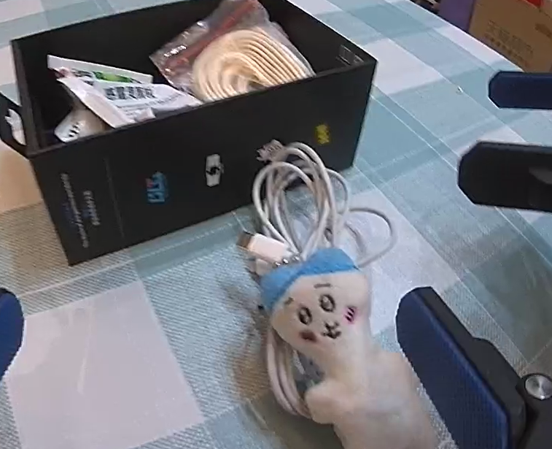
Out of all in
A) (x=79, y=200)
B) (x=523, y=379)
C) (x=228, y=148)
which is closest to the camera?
(x=523, y=379)

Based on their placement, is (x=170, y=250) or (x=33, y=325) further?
(x=170, y=250)

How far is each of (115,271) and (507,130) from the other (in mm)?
303

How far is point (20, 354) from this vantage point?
17.2 centimetres

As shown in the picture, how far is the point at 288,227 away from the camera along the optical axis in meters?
0.227

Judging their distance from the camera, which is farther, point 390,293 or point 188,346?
point 390,293

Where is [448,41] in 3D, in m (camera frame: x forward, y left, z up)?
(0.416, -0.186, 0.181)

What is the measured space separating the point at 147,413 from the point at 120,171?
0.103 m

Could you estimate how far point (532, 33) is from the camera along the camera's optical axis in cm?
102.0

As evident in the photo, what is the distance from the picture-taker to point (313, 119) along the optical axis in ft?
0.735

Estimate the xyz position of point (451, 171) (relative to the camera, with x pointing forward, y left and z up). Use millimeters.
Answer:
(282, -118, 31)

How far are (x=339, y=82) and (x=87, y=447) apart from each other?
20.2 cm

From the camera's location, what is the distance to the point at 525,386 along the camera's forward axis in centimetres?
7.5

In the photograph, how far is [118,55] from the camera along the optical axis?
0.843 feet

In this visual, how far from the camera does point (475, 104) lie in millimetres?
341

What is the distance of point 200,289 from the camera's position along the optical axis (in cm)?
20.9

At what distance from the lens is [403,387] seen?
142 millimetres

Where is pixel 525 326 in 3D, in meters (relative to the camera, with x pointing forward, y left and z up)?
(0.207, -0.133, -0.057)

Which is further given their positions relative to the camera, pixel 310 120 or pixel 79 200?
pixel 310 120

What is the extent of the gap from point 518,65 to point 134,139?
50.69 inches

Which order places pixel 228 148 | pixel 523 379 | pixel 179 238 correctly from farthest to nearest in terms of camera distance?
pixel 179 238 > pixel 228 148 > pixel 523 379

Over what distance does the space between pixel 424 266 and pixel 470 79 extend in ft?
0.745

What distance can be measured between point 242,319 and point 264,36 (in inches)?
6.37
